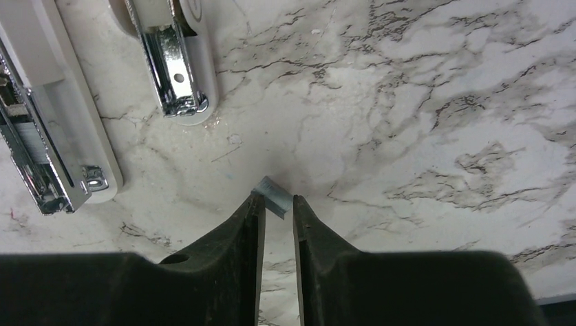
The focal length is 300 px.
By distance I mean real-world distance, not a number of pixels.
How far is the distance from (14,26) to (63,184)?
60 millimetres

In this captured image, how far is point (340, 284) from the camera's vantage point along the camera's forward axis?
0.034m

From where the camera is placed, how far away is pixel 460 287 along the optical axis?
31 millimetres

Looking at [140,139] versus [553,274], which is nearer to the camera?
[140,139]

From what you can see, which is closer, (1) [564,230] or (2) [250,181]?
(2) [250,181]

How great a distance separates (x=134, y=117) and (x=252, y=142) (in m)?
0.058

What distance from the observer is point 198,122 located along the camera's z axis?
136 millimetres

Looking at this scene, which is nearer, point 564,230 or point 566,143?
point 566,143

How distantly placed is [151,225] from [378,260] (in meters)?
0.167

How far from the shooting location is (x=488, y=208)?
0.572ft

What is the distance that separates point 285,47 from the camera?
0.431 ft

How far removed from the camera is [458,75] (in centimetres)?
13.9

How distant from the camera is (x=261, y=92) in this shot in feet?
0.459

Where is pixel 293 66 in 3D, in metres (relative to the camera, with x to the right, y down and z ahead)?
(0.002, -0.044, 0.135)

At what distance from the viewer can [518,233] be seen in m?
0.184

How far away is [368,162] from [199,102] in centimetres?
9.0

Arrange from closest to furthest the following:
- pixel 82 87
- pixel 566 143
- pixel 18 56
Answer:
1. pixel 18 56
2. pixel 82 87
3. pixel 566 143

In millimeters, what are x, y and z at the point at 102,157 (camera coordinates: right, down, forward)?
(-89, -3, 142)

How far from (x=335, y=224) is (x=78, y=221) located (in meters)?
0.148

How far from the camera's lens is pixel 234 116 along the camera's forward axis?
145 mm

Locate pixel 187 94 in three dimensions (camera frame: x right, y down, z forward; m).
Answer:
(-0.041, -0.028, 0.122)

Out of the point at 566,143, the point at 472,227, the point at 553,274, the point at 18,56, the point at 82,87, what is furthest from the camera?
the point at 553,274

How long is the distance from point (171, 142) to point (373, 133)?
10.2 cm
